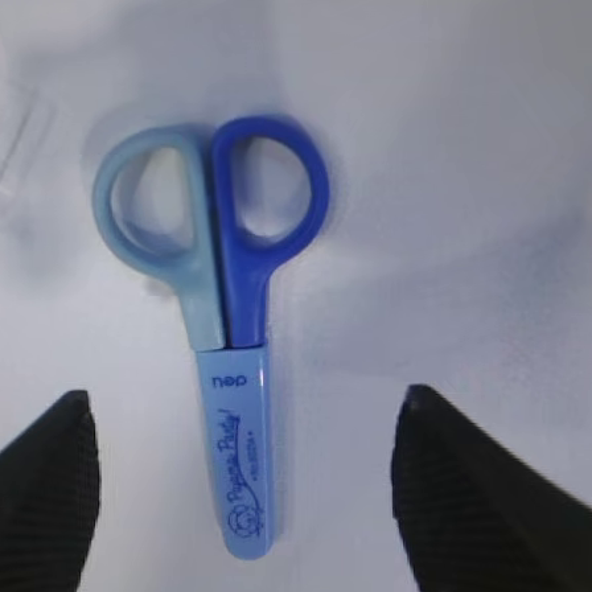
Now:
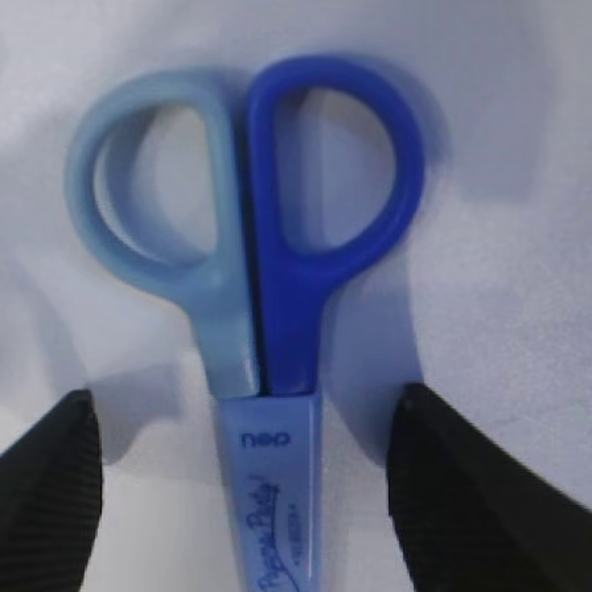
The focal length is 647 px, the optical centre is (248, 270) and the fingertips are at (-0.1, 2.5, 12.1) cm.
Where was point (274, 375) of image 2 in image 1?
[234, 334]
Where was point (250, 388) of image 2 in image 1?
[218, 343]
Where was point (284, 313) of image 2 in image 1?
[240, 288]
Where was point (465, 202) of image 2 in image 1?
[360, 212]
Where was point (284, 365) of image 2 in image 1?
[242, 326]
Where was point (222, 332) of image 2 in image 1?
[198, 303]
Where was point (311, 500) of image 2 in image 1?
[263, 427]
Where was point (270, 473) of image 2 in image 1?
[233, 407]
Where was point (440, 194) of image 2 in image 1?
[343, 207]
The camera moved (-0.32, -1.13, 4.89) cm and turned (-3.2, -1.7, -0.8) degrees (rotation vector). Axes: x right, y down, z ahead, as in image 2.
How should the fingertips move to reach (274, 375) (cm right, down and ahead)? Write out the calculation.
Match in image 1: (234, 334)
Lens distortion: small
With the camera's turn undone = (234, 334) rotated by (3.2, 1.7, 0.8) degrees = (253, 298)
Parallax in y = 298 − 375 = -77 px
Pixels from centre = 298 − 270 = 28 px
Depth = (focal length × move down − pixels from centre × move ahead) / parallax = (647 × (-1.13) − 28 × 4.89) / (-77) = (-731.11 − 136.92) / (-77) = -868.03 / (-77) = 11.3 cm
Right of the camera = (x − centre x) × depth / focal length = (274 − 248) × 11.3 / 647 = 0.5 cm
Down from the camera = (y − centre y) × depth / focal length = (375 − 270) × 11.3 / 647 = 1.8 cm
From the fingertips = (right, down, depth) − fingertips = (0.5, 1.8, 11.3) − (-0.1, 2.5, 12.1) = (0.6, -0.7, -0.8) cm
Between the fingers? yes
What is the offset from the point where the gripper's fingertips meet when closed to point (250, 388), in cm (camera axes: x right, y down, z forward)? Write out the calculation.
Match in image 1: (218, 343)
Lens distortion: small
With the camera's turn undone = (218, 343) rotated by (3.2, 1.7, 0.8) degrees = (237, 306)
Parallax in y = 306 − 388 = -82 px
Pixels from centre = 306 − 270 = 36 px
Depth = (focal length × move down − pixels from centre × move ahead) / parallax = (647 × (-1.13) − 36 × 4.89) / (-82) = (-731.11 − 176.04) / (-82) = -907.15 / (-82) = 11.1 cm
Right of the camera = (x − centre x) × depth / focal length = (250 − 248) × 11.1 / 647 = 0.0 cm
Down from the camera = (y − centre y) × depth / focal length = (388 − 270) × 11.1 / 647 = 2.0 cm
From the fingertips = (right, down, depth) − fingertips = (0.0, 2.0, 11.1) − (-0.1, 2.5, 12.1) = (0.1, -0.5, -1.0) cm
Between the fingers? yes
